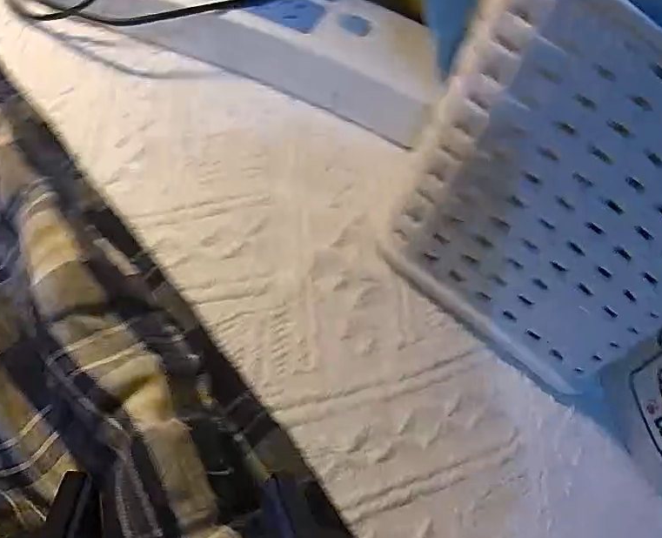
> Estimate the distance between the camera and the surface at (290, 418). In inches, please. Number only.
5.5
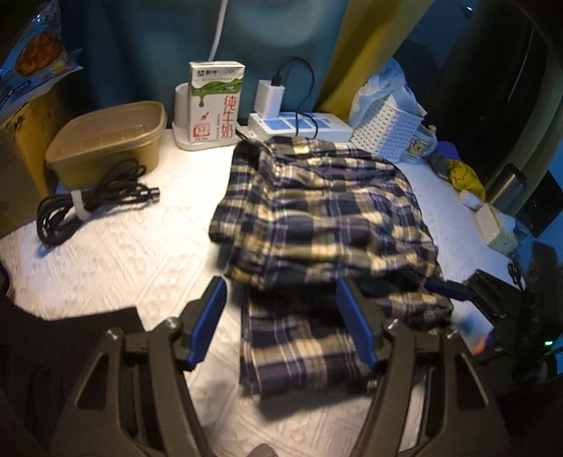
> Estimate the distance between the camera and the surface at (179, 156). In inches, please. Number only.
9.9
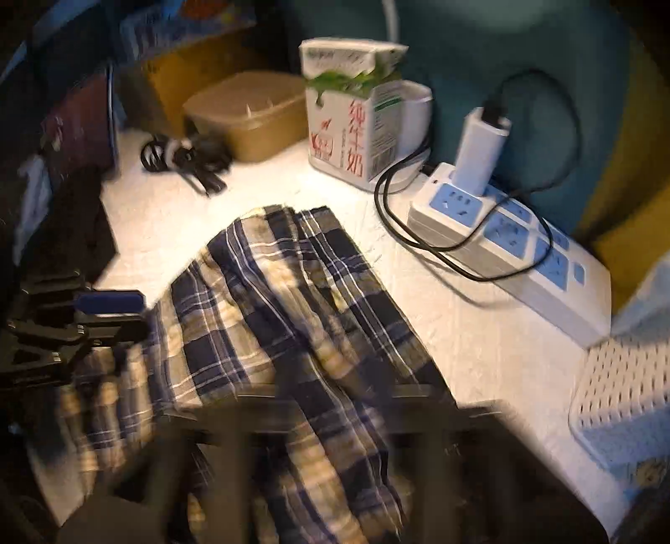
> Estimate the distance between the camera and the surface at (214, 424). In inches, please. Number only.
2.5
